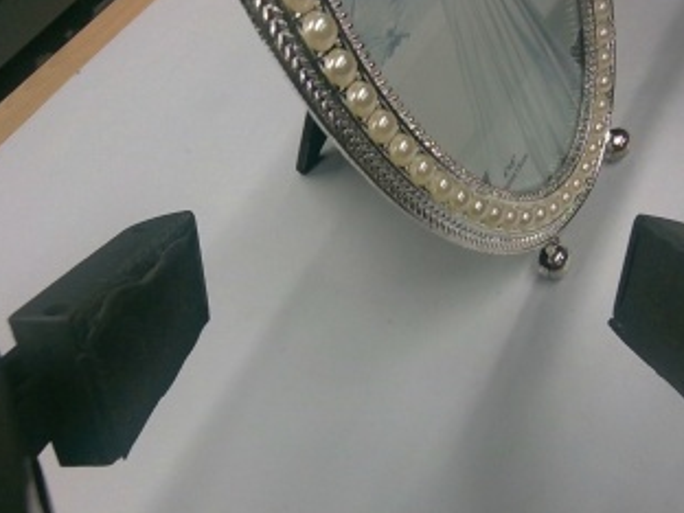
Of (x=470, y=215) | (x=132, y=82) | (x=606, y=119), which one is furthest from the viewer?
(x=132, y=82)

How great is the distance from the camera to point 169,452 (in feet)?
0.575

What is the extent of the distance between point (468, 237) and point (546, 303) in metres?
0.050

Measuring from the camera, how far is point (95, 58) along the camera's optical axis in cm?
35.4

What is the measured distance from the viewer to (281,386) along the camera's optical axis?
0.571 feet

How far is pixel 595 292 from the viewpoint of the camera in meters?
0.154

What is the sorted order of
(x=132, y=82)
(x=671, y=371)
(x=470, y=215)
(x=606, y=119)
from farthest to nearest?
(x=132, y=82) > (x=606, y=119) > (x=470, y=215) > (x=671, y=371)

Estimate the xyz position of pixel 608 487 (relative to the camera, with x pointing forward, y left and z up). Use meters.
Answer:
(0.126, -0.074, -0.064)

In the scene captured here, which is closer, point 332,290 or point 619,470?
point 619,470

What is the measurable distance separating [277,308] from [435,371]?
2.71 inches

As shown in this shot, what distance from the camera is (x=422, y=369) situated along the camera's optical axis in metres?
0.160

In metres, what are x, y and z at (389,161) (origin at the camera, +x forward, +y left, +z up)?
(0.109, -0.011, 0.022)

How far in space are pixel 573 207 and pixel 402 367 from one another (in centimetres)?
8.1

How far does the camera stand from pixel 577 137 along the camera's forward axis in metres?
0.157

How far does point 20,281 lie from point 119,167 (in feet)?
0.251

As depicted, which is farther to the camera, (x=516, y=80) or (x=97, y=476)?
(x=97, y=476)

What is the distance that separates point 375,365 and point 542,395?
0.183ft

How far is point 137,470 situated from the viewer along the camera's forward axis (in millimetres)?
176

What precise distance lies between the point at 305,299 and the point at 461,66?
105mm

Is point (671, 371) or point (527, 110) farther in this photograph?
point (527, 110)

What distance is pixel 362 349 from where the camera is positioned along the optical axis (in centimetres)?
17.1

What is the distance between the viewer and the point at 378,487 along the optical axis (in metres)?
0.146

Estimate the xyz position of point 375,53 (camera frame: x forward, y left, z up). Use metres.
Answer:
(0.107, -0.008, 0.046)
